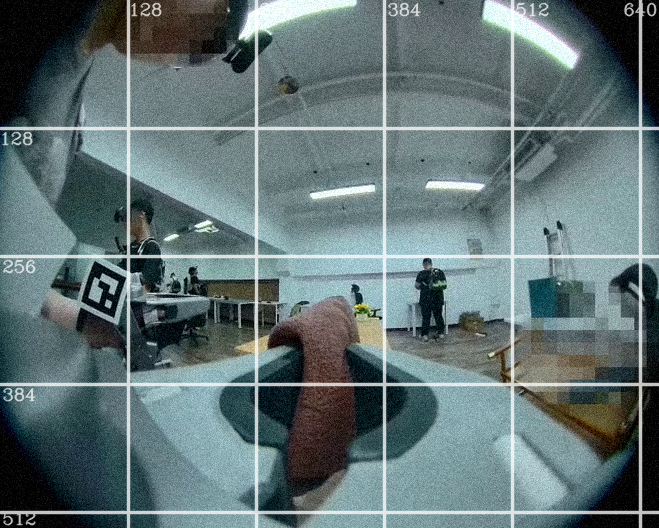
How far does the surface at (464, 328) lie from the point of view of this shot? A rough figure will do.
Approximately 2.9 m.
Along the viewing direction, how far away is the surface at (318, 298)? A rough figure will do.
Approximately 4.1 m.
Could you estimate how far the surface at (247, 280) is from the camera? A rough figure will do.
Approximately 4.7 m.
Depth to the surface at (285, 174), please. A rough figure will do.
Approximately 2.9 m.
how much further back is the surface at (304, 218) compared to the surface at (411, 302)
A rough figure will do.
Approximately 1.1 m.
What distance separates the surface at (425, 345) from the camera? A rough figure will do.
Approximately 2.4 m.
